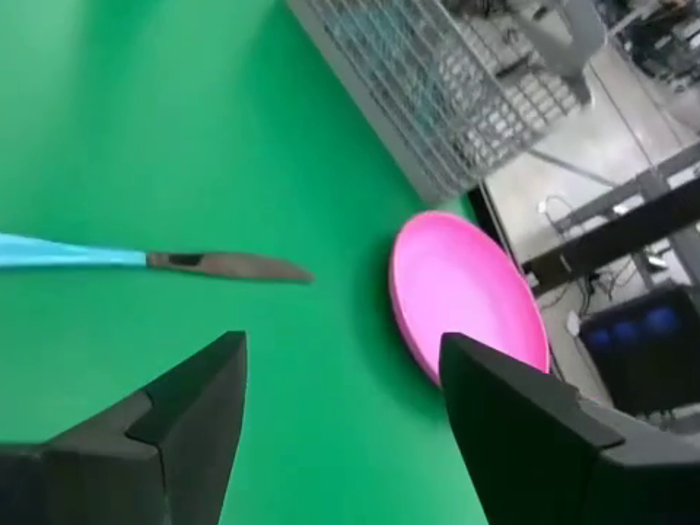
Question: After giving the photo a quarter turn to the right, is the gripper below or above the blue-handled knife at 124,260?
Answer: below

Question: Hit the blue-handled knife at 124,260 sideways toward the nearest side edge of the frame. Which way is that, right or left?
Answer: left

